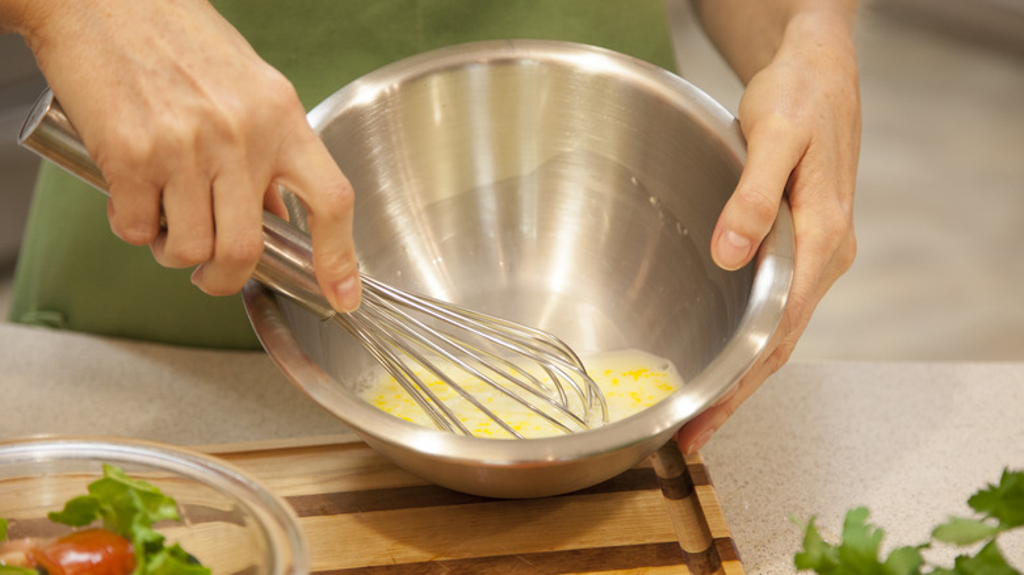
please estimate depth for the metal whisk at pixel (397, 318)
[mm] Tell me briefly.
That's 566 mm.
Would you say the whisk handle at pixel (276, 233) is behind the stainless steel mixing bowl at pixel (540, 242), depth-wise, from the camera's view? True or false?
false
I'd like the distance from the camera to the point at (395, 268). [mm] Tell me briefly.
Depth: 626 mm.
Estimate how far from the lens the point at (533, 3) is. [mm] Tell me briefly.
The depth is 700 mm.
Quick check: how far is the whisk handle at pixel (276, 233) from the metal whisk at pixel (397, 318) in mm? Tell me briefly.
Approximately 75 mm.
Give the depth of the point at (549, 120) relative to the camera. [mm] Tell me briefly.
The camera is 627 mm from the point at (549, 120).
